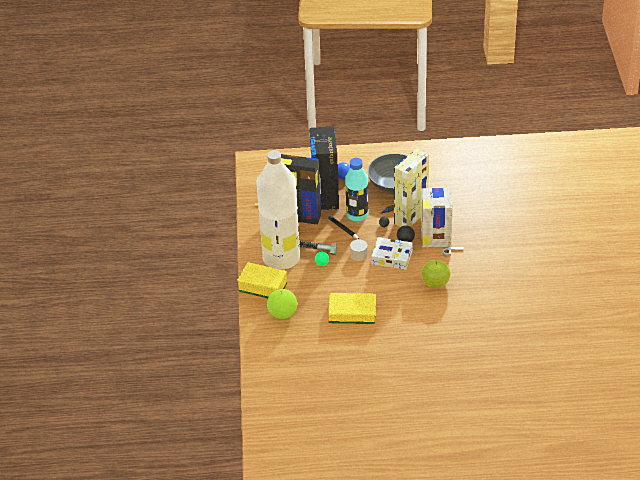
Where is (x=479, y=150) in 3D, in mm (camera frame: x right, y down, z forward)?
(400, -224, 3838)

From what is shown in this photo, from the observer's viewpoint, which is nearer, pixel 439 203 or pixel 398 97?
pixel 439 203

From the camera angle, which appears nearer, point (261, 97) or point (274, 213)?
point (274, 213)

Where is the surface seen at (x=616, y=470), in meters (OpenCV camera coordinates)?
(0.599, 0.465, 3.094)

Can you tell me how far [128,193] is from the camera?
5.12 metres

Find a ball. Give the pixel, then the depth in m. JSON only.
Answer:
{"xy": [405, 233], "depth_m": 3.570}

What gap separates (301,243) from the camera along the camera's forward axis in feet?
11.77

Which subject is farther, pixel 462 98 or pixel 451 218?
pixel 462 98

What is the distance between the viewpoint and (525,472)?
309.8 cm

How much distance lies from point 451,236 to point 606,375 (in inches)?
20.21

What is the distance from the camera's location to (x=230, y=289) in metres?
4.78

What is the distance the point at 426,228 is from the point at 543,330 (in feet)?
1.22

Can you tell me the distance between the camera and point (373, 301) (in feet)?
11.22

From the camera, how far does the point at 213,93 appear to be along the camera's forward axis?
5.51m

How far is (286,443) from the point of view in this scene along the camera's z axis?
3.17 metres

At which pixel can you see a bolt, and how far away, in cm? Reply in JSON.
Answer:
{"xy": [320, 246], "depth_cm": 357.5}

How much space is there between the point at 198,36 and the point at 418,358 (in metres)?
2.72

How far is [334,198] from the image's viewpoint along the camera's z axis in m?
3.67

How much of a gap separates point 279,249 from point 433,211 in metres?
0.36
